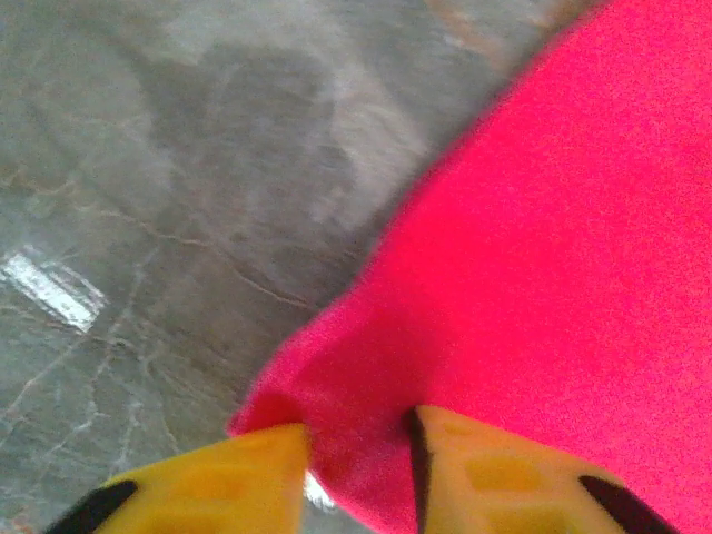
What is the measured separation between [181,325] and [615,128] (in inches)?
3.58

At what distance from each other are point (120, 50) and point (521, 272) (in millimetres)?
80

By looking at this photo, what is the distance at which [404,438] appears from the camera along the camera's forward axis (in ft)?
0.298

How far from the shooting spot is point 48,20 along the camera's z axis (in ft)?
0.209

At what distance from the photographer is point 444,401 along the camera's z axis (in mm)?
90

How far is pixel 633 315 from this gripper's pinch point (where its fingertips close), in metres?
0.066

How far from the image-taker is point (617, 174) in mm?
86

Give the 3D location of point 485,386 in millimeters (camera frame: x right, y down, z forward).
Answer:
(28, 25, 92)

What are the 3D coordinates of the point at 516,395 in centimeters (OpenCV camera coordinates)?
(3.6, 2.7, 9.4)

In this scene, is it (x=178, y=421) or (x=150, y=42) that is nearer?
(x=150, y=42)

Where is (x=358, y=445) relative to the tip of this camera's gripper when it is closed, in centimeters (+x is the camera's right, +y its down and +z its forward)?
(0.0, 0.1, -0.5)

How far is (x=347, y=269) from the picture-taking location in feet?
0.282

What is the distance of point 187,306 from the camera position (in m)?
0.081

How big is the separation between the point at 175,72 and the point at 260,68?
0.044 ft

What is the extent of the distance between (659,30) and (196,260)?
0.314ft

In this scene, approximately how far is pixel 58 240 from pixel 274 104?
1.69 inches

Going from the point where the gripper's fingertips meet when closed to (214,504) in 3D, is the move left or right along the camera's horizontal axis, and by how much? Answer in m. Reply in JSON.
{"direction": "left", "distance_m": 0.020}

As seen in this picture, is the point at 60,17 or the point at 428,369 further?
the point at 428,369

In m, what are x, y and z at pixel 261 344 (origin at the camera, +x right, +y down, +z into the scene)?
(-0.018, 0.015, 0.087)

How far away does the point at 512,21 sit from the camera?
0.257 feet

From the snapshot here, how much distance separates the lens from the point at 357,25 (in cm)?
7.3

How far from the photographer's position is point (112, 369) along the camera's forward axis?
3.22 inches

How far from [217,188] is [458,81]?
0.048m
